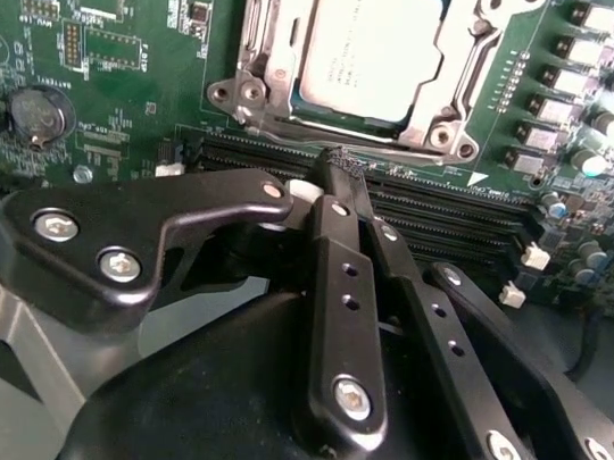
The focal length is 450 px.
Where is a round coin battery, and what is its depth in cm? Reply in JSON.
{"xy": [35, 116], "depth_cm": 16.8}
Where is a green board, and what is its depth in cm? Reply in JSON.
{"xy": [154, 27], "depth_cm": 15.6}
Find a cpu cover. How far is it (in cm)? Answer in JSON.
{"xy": [279, 16], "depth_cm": 14.5}
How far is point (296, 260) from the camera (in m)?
0.111
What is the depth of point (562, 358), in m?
0.179
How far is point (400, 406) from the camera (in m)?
0.075
